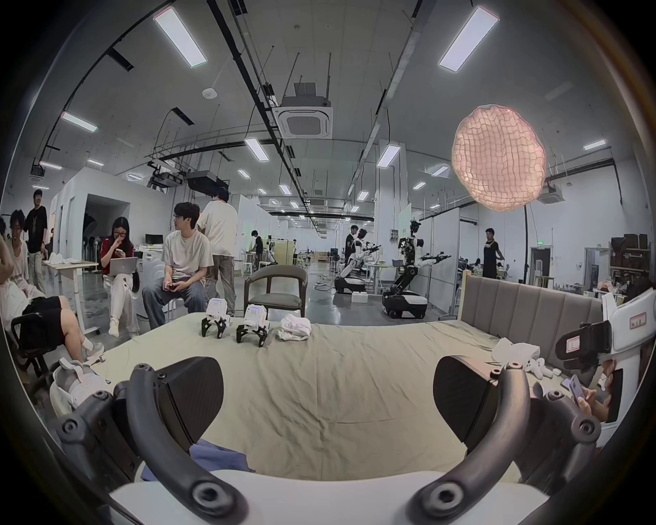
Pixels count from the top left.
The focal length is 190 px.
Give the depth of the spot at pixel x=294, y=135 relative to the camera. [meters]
3.321 meters
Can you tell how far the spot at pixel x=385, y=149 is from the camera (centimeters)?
387.9 centimeters
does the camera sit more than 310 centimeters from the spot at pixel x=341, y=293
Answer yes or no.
yes
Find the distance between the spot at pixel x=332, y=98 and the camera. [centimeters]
398.4 centimeters
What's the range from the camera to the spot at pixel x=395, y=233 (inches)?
232.5 inches
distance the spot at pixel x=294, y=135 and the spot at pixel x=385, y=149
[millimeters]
2094 millimeters
